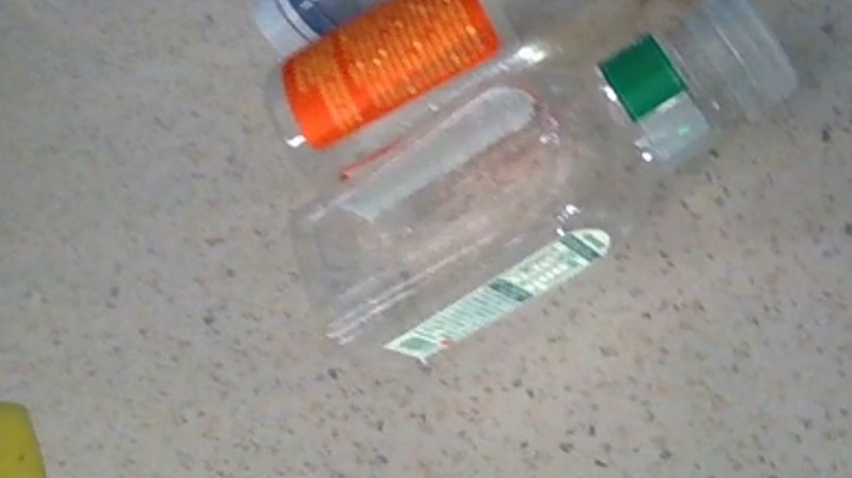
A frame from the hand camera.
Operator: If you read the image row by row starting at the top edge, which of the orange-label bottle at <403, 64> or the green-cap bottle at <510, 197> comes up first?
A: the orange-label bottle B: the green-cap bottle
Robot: A
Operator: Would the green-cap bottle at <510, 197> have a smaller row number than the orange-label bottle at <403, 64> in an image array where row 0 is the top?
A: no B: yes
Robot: A
